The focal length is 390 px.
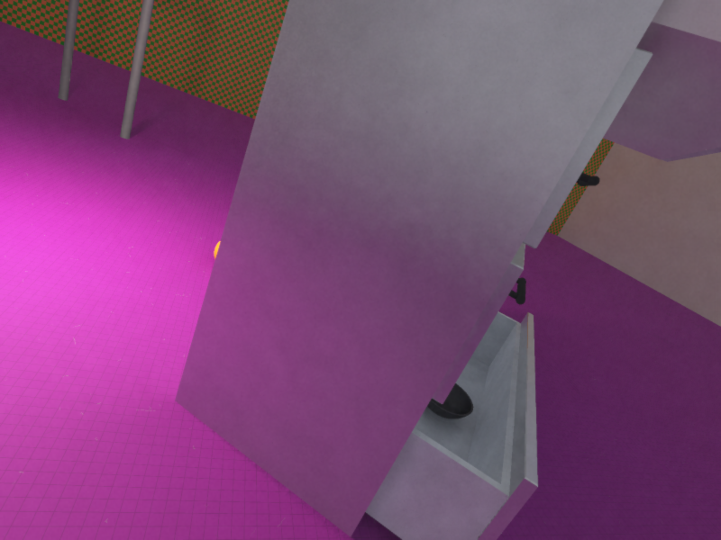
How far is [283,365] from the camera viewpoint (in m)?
0.379

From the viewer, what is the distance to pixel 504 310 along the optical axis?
1.235 m

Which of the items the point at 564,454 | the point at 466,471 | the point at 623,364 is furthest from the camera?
the point at 623,364

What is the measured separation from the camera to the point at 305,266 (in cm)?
34.9

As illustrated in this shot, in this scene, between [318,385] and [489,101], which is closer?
[489,101]

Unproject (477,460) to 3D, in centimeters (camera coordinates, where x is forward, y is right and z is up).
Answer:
(47.8, 14.1, -23.1)

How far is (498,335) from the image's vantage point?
0.781 meters

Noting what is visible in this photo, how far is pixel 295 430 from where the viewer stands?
389mm

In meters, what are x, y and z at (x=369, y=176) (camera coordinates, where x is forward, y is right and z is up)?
(0.310, 0.007, 0.073)

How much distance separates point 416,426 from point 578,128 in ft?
1.423

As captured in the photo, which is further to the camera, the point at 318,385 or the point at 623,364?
the point at 623,364

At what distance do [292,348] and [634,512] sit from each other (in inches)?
23.57

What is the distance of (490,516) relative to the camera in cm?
34.9

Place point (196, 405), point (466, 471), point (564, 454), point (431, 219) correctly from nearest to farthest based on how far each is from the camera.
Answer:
point (431, 219)
point (466, 471)
point (196, 405)
point (564, 454)

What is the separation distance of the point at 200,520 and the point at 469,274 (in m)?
0.316

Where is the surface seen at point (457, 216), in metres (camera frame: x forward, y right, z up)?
(0.289, 0.071, 0.039)

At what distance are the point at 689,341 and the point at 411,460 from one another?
223.8cm

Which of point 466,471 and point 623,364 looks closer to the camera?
point 466,471

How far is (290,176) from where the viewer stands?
0.337 m

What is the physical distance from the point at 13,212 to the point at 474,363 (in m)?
0.870

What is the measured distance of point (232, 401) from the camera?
41.5 centimetres

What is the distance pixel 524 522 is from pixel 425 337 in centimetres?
34.8

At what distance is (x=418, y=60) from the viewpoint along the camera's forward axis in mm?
279
